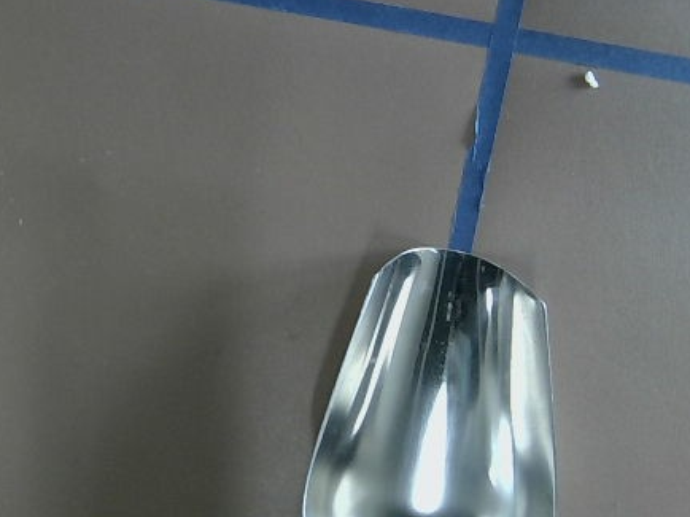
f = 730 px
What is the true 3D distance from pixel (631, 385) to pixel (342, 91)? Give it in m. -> About 0.176 metres.
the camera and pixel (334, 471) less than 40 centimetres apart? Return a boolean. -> true
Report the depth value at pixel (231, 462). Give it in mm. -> Depth: 321 millimetres.
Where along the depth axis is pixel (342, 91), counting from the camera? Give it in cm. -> Looks like 30.5 centimetres.
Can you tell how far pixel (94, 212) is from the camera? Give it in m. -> 0.306 metres, roughly.
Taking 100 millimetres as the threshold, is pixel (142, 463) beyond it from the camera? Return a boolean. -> true
